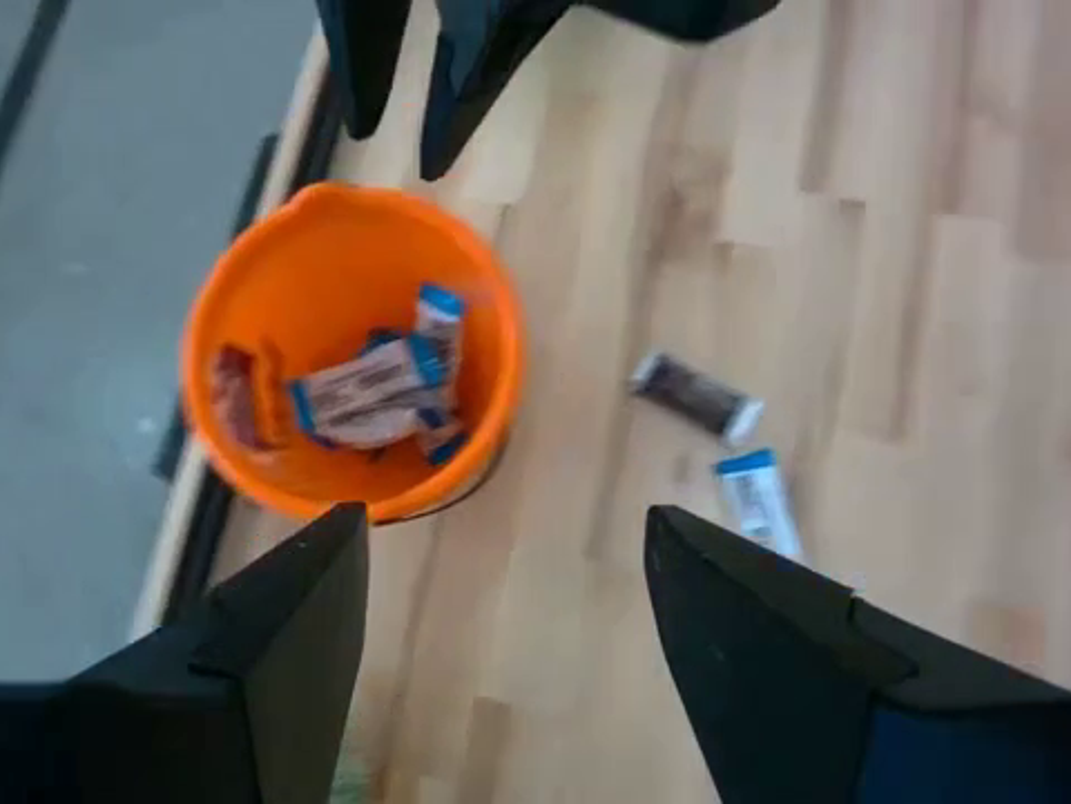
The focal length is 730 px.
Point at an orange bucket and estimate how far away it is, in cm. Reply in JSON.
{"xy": [320, 275], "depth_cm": 41.7}
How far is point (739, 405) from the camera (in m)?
0.45
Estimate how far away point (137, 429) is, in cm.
141.2
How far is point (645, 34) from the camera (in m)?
0.52
